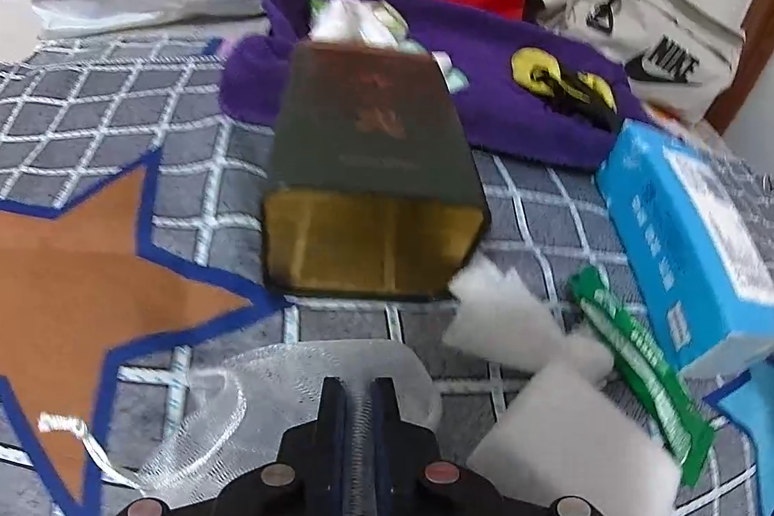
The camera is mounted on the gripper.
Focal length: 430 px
[request] What is the distance between the crumpled white wad at (494, 314) and the blue tissue pack at (689, 245), measured point to point?
[reply] 12.6 cm
[request] Give me the range from the camera to the dark open box.
[reply] 13.3 cm
[request] Give me the range from the camera to the green packet.
[reply] 16.6 cm
[request] How far would I have to move to get from the purple towel at (501, 92) to the dark open box at (373, 189) in a straight line?
[reply] 24.5 cm
[request] How far is the white foam block at (578, 450) away from the green packet at (640, 377)?
[reply] 7.3 cm
[request] For a two-finger grasp, how wide is the dark open box?
[reply] 7.4 cm
